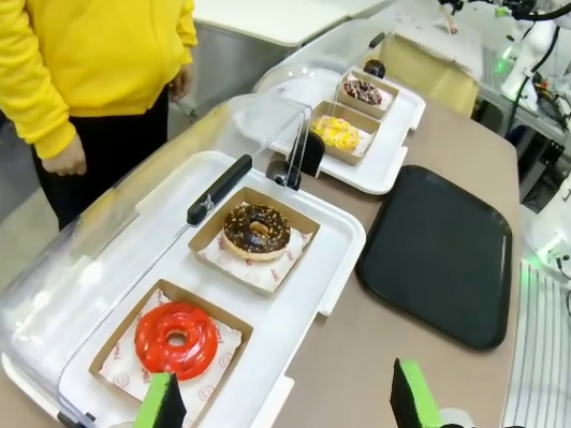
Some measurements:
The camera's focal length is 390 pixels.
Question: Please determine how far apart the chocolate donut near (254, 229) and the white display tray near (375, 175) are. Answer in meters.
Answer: 0.285 meters.

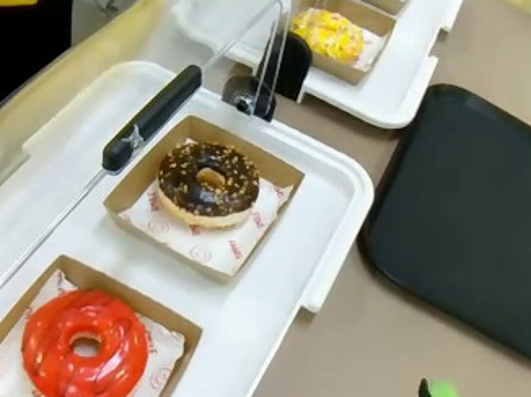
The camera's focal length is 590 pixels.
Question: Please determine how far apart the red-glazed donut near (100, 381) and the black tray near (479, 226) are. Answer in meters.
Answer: 0.425 meters.

